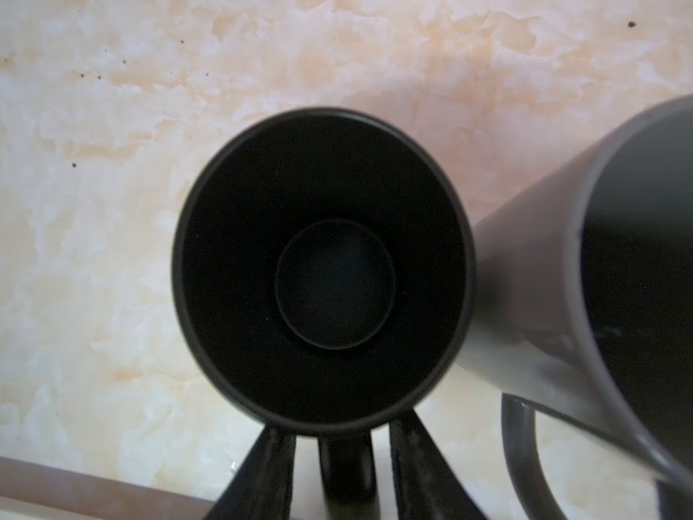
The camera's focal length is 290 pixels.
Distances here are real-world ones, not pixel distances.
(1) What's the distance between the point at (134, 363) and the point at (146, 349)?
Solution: 0.9cm.
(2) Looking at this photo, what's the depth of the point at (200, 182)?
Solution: 8.0cm.
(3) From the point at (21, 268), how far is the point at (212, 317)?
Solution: 18.1cm.
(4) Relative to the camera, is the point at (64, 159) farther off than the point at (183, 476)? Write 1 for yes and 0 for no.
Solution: 1
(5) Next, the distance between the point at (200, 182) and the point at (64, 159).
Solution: 18.1cm.
